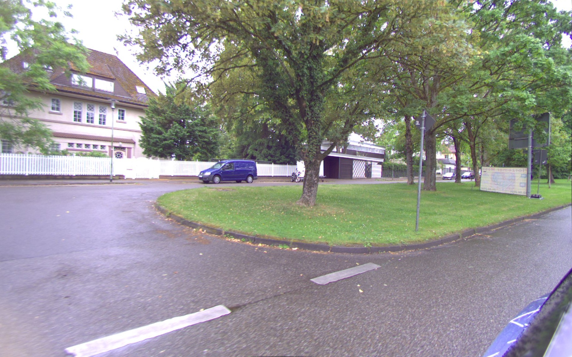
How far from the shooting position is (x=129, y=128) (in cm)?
2871

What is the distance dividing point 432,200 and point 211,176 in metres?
14.3

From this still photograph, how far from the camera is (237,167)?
22.9 metres

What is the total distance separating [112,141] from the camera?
90.6 ft

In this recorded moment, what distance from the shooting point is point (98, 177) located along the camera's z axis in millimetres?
20653

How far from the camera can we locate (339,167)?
40.3 meters

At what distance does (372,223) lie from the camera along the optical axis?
26.4ft

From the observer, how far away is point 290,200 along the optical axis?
10.8 meters

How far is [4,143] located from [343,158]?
1367 inches

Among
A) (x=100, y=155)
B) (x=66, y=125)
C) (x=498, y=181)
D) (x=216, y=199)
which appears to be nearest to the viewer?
(x=216, y=199)

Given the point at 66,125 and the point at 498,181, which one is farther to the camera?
the point at 66,125

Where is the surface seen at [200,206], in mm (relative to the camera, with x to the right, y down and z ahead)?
(-2521, 931, 9088)

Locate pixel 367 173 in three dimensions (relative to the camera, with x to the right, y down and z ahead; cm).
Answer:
(1285, -26, 4470)

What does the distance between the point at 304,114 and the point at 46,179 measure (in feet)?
58.9

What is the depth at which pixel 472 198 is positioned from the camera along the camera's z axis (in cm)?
1530

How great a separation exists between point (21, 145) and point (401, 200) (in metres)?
28.2

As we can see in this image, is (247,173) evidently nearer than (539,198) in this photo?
No

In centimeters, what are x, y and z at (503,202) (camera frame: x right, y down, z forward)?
(1089, 129, 1456)

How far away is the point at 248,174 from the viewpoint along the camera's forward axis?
2363 centimetres

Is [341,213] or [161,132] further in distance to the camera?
[161,132]

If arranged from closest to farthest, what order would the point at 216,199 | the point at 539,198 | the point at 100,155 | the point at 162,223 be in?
the point at 162,223, the point at 216,199, the point at 539,198, the point at 100,155

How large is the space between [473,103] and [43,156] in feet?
78.1

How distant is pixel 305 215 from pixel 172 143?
747 inches
